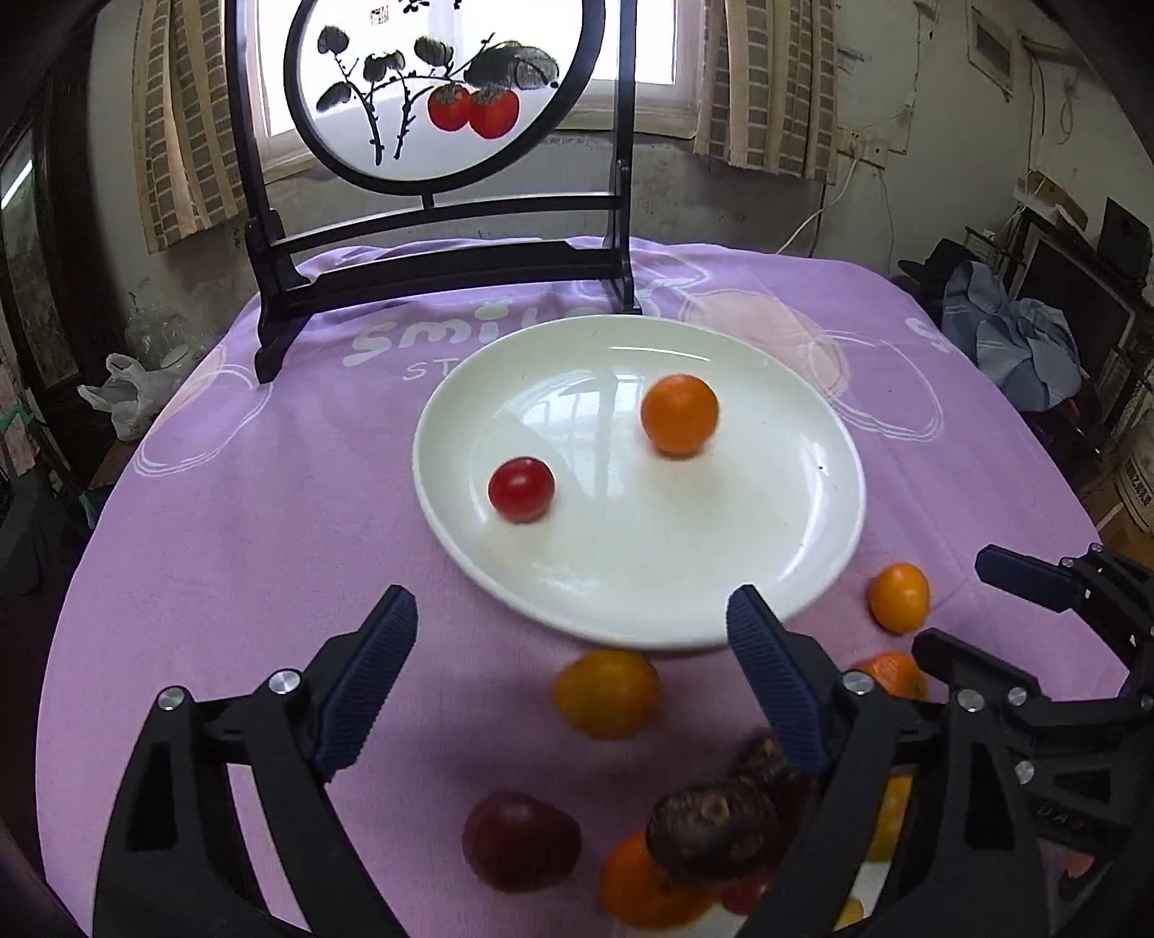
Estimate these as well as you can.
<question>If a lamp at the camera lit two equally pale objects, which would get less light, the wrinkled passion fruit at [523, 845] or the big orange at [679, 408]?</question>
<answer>The big orange.</answer>
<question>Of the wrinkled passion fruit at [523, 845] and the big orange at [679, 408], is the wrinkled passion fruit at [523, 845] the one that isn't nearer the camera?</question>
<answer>No.</answer>
